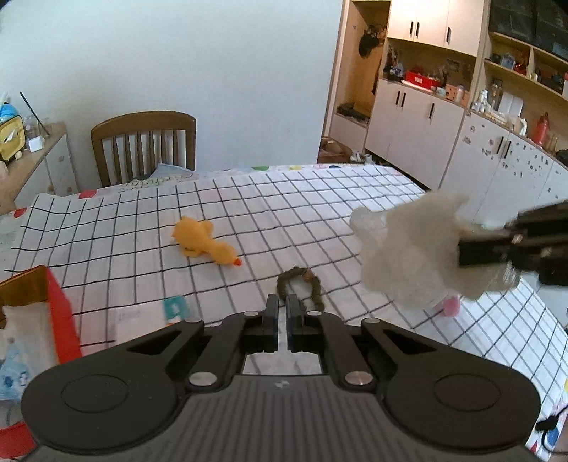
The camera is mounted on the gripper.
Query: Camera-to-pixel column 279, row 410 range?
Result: 50 millimeters, roughly.
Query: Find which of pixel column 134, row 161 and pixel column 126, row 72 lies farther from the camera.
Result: The more distant is pixel column 134, row 161.
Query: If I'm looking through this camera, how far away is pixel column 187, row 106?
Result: About 1010 millimeters from the camera.
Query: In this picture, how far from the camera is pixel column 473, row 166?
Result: 1634 millimeters.
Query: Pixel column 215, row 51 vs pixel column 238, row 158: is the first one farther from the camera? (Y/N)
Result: N
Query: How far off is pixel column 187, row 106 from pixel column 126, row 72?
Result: Looks like 326 millimeters.
